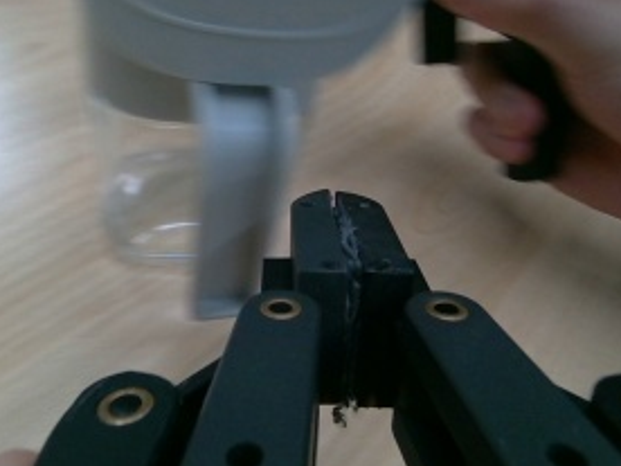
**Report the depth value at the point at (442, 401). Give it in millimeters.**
Roughly 63 mm from the viewpoint.

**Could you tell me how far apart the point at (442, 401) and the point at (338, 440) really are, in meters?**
Roughly 0.104 m.

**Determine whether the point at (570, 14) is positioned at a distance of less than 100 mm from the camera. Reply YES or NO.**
NO

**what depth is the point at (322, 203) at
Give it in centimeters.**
11.2 cm from the camera.

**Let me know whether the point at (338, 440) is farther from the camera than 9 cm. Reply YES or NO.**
YES

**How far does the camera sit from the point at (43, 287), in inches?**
6.6 in.

